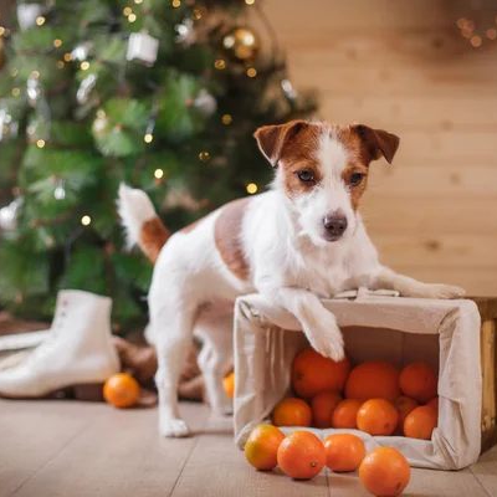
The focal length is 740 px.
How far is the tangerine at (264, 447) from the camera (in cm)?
192.9
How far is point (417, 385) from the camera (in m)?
2.22
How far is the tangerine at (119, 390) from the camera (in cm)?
272.5
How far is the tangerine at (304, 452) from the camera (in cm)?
184.3
